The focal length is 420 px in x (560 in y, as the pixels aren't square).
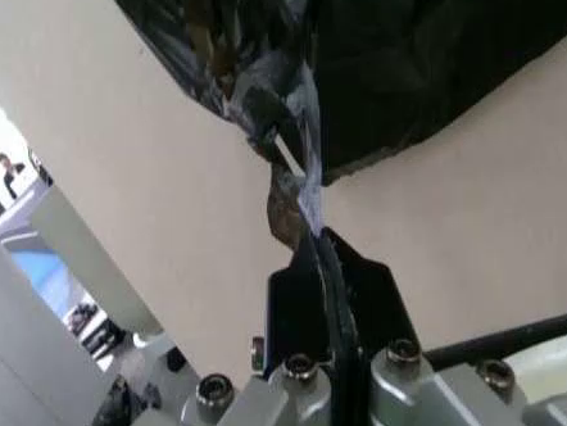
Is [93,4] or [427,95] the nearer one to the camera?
[427,95]

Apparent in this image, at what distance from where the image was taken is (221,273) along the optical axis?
24.27 inches

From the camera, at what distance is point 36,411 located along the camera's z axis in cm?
109.6

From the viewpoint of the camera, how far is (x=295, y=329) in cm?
10.4

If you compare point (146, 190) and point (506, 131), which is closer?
point (506, 131)

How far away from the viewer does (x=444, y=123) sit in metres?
0.396

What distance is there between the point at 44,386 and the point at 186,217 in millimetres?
833

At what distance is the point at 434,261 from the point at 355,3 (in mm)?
255

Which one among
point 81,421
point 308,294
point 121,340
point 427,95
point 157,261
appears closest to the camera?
point 308,294

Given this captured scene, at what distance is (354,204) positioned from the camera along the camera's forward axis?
1.593 feet

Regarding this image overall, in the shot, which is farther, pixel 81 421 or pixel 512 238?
pixel 81 421

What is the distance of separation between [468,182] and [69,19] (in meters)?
0.479

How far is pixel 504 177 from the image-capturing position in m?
0.413

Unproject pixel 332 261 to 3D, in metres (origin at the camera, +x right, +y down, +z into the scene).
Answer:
(0.015, 0.011, 0.126)

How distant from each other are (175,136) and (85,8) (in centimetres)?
14.9

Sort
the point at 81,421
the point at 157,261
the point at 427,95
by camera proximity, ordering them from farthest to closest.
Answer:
the point at 81,421 → the point at 157,261 → the point at 427,95

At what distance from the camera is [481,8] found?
32.3cm

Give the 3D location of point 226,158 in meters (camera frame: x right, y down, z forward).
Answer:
(-0.071, -0.050, 0.520)

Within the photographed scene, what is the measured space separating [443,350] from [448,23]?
32.5 cm

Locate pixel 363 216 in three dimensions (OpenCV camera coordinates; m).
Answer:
(0.093, 0.004, 0.488)

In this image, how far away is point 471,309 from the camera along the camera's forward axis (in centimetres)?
49.1

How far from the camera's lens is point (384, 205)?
47.3cm

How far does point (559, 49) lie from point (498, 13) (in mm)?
72
